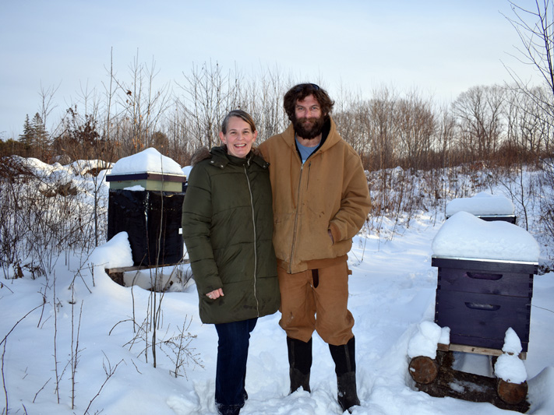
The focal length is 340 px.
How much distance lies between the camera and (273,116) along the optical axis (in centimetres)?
1034

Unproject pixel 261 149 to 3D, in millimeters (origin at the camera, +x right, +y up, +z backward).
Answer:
(-122, 457, -2690)

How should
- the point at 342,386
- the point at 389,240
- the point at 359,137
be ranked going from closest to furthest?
the point at 342,386
the point at 389,240
the point at 359,137

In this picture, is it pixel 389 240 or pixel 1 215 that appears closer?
pixel 1 215

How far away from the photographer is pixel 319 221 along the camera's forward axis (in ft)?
7.87

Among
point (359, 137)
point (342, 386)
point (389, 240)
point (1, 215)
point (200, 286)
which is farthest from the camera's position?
point (359, 137)

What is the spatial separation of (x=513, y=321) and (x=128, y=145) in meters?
10.1

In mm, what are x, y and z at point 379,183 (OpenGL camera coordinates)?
(4448, 1047, -14872)

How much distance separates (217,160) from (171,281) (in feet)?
11.0

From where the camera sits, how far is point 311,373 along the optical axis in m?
3.01

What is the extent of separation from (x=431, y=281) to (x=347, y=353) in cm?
354

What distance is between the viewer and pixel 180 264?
16.6 ft

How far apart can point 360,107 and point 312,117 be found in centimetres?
1329

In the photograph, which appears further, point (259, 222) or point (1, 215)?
point (1, 215)

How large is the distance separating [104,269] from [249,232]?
2.66m

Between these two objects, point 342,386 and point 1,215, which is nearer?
point 342,386

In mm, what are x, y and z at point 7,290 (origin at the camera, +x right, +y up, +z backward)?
(-2838, -877, -3647)

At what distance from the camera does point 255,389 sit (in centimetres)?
276

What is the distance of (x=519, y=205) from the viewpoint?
1126 centimetres

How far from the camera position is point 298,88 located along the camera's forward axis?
258 centimetres

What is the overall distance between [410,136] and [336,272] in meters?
17.5

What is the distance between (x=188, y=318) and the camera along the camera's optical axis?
3.67 metres

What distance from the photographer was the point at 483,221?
9.48ft
